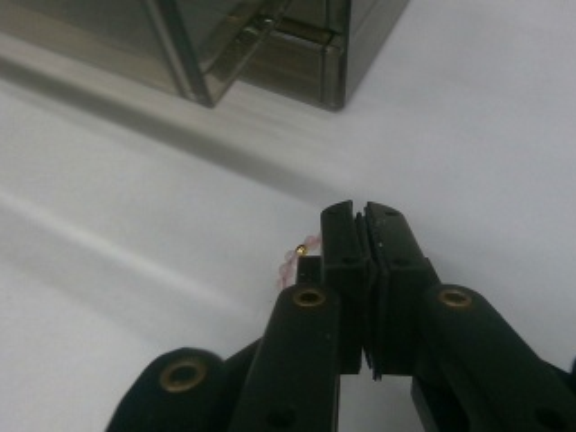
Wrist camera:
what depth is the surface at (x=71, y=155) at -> Around 17 centimeters.
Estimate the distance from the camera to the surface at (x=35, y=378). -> Around 12 centimeters.
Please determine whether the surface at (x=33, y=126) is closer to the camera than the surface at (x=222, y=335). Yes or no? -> No.
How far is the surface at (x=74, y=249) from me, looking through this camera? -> Around 15 centimeters.
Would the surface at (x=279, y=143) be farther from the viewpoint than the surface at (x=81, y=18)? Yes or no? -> Yes.
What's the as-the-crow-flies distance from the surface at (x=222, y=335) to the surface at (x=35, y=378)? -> Around 6 centimeters.
